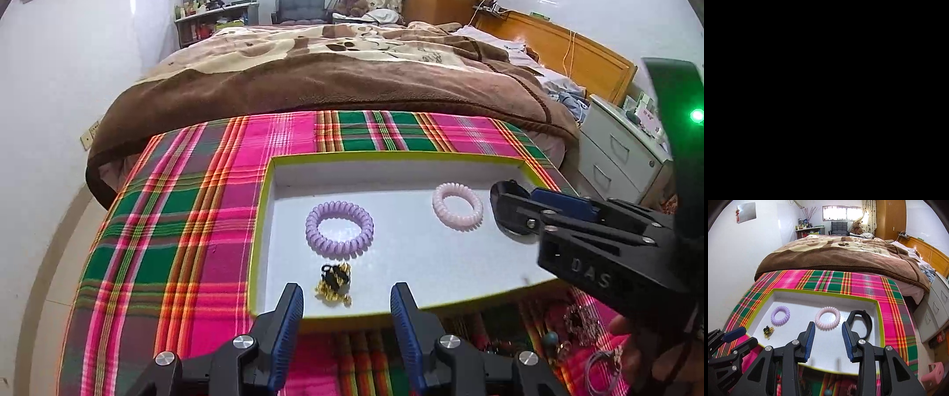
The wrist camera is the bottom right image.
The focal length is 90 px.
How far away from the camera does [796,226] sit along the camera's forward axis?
1.863m

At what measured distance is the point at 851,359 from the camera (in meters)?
0.065

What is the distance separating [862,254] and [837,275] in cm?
51.4

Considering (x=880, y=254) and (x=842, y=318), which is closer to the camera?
(x=842, y=318)

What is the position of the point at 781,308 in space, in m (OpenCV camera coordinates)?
(-0.116, 0.017, 0.213)

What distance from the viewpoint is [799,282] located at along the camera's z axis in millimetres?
300

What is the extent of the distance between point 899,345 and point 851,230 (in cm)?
275.1

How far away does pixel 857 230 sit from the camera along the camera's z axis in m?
1.841

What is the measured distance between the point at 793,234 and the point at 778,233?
0.586m

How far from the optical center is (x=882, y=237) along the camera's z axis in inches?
56.79

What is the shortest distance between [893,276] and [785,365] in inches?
28.13

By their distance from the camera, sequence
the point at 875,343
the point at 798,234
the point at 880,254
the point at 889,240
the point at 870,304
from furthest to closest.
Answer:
1. the point at 798,234
2. the point at 889,240
3. the point at 880,254
4. the point at 870,304
5. the point at 875,343

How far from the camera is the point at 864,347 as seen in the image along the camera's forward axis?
69mm

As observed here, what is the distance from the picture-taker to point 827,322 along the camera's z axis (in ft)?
0.623

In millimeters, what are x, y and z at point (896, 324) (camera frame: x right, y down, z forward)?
(165, 55, 172)

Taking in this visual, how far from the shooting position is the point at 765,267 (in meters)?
0.644

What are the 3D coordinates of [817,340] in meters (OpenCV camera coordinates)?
(-0.019, 0.074, 0.163)

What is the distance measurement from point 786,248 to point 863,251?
0.745 meters

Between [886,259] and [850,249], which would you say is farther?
[850,249]

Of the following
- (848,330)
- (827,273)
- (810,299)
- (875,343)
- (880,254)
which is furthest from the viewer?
(880,254)

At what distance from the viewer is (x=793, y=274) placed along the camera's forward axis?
340mm

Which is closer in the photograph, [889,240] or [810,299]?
[810,299]

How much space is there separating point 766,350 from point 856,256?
2.364ft
